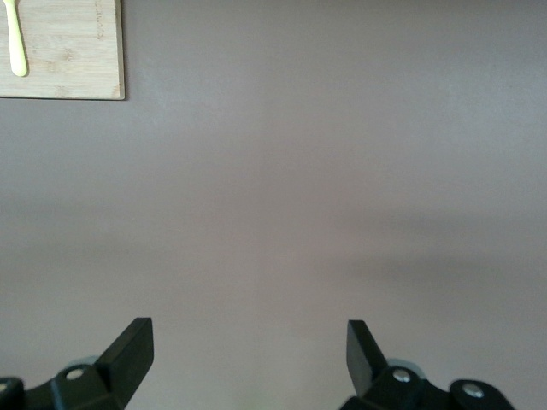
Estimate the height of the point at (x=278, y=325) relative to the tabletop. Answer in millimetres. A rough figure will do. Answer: 0
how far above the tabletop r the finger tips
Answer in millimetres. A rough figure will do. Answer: 404
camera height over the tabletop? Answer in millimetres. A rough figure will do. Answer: 551
